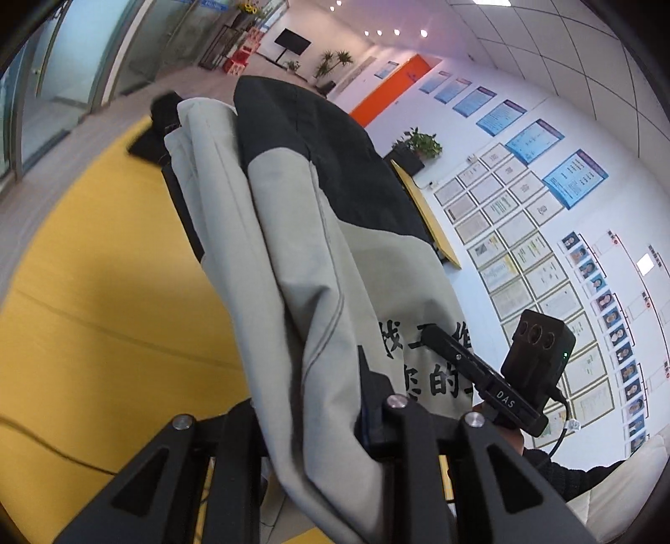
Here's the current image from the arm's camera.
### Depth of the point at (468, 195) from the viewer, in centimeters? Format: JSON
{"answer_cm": 228.1}

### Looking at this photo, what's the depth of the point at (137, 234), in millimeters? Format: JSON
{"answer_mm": 355}

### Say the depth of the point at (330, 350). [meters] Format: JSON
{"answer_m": 0.078}

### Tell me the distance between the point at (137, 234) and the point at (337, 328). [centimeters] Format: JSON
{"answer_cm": 44.6}

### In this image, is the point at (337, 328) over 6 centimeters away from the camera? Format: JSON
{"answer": true}

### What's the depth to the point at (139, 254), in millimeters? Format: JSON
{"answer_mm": 346}

